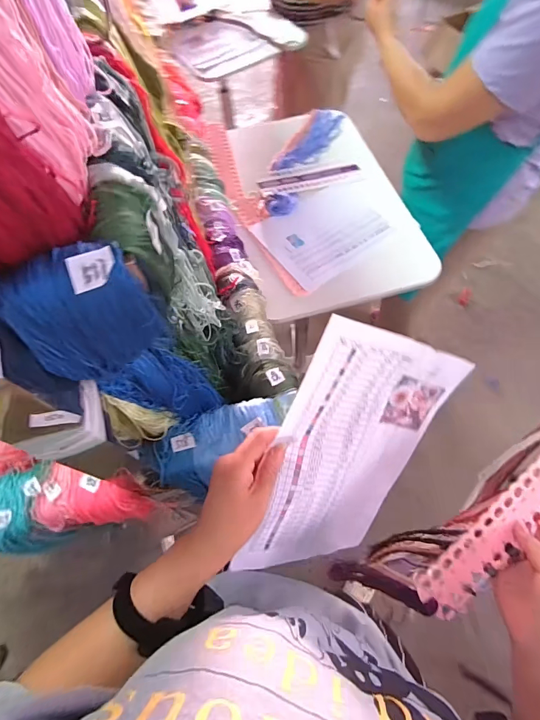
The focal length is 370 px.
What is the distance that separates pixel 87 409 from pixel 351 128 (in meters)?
0.957

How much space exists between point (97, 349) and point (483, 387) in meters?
1.792

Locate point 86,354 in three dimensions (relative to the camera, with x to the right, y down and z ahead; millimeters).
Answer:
(-134, -4, 270)

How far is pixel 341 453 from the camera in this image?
41.8 centimetres

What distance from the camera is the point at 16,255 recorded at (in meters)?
0.212

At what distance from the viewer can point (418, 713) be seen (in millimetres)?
255

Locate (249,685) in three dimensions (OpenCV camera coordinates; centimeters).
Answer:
(-1.2, 19.9, 22.8)

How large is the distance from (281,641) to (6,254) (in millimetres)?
316

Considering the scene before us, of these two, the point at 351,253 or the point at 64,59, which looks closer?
the point at 64,59

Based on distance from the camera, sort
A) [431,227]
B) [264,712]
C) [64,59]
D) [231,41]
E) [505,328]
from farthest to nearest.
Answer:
[505,328], [231,41], [431,227], [64,59], [264,712]

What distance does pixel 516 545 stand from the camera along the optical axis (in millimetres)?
406

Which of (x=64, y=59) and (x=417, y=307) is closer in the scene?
(x=64, y=59)

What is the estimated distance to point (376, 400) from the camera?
42.0cm

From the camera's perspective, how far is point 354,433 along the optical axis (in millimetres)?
419

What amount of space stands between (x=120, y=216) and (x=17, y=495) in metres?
0.389

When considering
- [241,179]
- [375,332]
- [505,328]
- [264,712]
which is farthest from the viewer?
[505,328]

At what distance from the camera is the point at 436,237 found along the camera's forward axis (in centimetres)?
99.9

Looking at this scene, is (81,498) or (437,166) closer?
(81,498)

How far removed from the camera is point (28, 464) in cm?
48.7

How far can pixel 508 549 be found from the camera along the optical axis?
16.22 inches

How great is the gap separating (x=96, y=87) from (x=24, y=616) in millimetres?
1668

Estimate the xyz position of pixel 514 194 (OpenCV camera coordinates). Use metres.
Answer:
(0.568, -0.384, 0.867)

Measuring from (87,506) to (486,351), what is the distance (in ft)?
5.754
